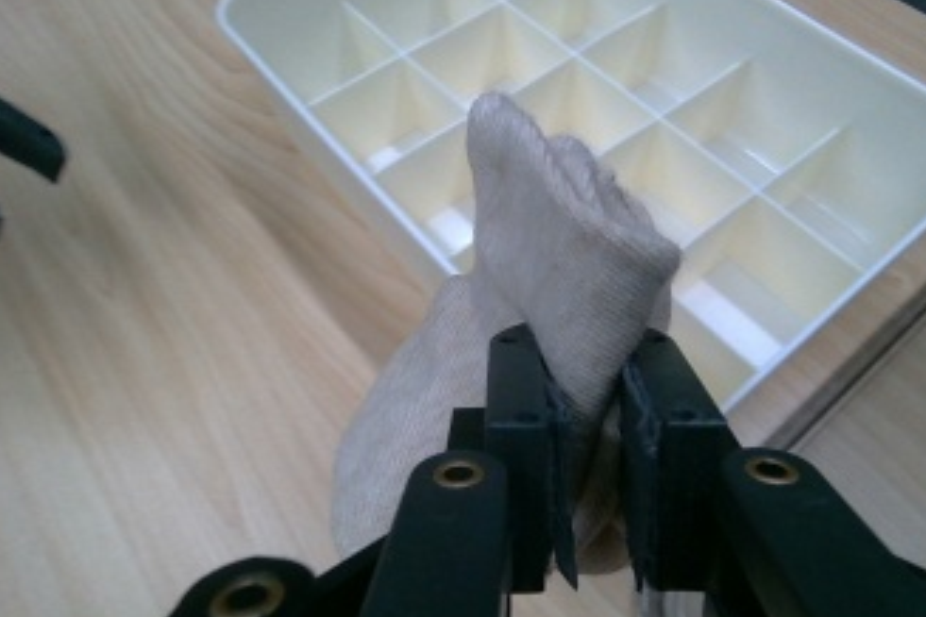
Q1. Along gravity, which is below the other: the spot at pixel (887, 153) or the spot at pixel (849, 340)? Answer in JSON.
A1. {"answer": "spot at pixel (849, 340)"}

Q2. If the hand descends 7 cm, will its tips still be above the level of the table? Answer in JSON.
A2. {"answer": true}

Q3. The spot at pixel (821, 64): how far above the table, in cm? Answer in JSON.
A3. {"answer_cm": 6.3}

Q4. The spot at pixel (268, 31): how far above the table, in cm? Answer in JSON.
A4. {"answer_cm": 5.5}

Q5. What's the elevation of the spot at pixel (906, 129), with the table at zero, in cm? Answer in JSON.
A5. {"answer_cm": 5.9}

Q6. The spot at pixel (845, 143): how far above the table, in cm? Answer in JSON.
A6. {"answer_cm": 3.7}

